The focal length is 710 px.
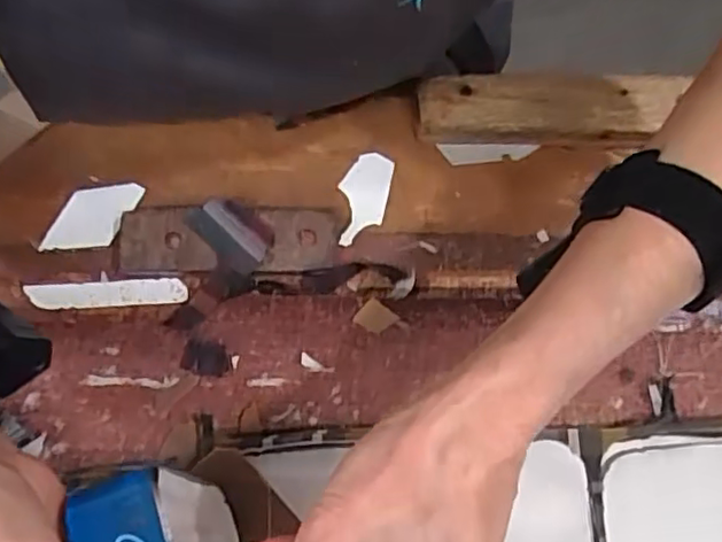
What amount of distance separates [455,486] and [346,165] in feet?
0.868

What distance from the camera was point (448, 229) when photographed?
44.2 cm

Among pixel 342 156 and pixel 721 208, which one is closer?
pixel 721 208

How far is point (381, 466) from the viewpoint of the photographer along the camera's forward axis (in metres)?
0.229

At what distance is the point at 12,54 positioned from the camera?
0.299 metres

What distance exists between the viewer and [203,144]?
448mm

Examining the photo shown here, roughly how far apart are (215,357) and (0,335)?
110 mm

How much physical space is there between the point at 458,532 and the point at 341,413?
6.83 inches

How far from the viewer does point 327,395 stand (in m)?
0.392

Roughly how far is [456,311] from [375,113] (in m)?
0.143

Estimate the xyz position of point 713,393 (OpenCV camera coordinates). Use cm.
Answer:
(19.7, 6.8, 39.6)

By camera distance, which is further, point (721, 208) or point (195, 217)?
point (195, 217)

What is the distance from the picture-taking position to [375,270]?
0.429 m

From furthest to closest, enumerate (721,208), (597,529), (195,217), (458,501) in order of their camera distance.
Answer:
(195,217)
(597,529)
(721,208)
(458,501)

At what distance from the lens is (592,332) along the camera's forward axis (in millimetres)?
237

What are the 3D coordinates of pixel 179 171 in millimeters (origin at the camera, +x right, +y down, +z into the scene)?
(-113, -62, 443)

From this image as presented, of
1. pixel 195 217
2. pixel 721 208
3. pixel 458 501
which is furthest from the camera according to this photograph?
pixel 195 217

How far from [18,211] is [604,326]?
0.362 m

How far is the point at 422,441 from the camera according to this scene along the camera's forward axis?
0.229 m

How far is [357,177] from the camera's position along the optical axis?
17.51 inches

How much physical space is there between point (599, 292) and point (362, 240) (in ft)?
0.692

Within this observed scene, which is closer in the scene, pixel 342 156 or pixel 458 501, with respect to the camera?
pixel 458 501

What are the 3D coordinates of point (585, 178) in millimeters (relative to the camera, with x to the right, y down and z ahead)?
(143, -59, 449)
